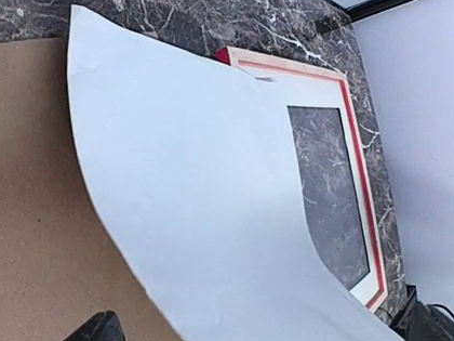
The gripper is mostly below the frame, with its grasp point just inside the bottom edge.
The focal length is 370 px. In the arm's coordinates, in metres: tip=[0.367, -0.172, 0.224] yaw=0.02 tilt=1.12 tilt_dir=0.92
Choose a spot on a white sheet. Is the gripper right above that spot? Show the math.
White sheet: at (184, 141)
Going straight down, the gripper lands at: (30, 282)
Gap right in the image ≈ 0.127 m
Gap up in the image ≈ 0.136 m
Image right, in the arm's axes = (cos(yaw), sin(yaw)) = (cos(0.02), sin(0.02)) = (1.000, 0.020)
Image up, in the arm's axes = (-sin(yaw), cos(yaw)) = (-0.020, 1.000)
Move = gap right × image right + gap up × image up = 0.127 × (1.000, 0.020) + 0.136 × (-0.020, 1.000) = (0.124, 0.139) m
Target = tip + move = (0.367, -0.172) + (0.124, 0.139) = (0.491, -0.033) m
Length of the move = √(0.124² + 0.139²) = 0.186 m
Lined up (within 0.02 m)? 0.186 ≥ 0.02, so no
